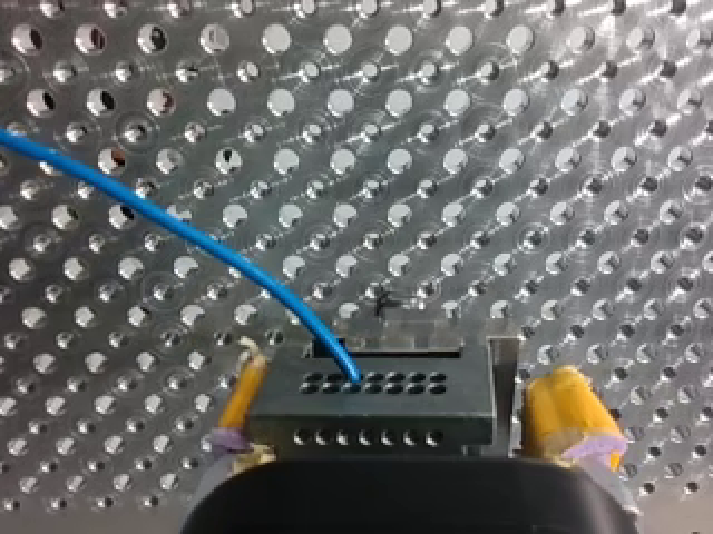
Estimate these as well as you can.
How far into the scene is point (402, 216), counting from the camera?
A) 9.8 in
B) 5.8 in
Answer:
A
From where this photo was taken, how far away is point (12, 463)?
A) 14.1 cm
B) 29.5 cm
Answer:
B
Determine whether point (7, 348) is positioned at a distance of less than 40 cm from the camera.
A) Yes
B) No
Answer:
A
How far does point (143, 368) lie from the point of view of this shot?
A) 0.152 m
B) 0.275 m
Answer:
B
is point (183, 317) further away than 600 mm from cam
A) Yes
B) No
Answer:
B
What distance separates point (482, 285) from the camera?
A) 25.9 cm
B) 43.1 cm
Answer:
A
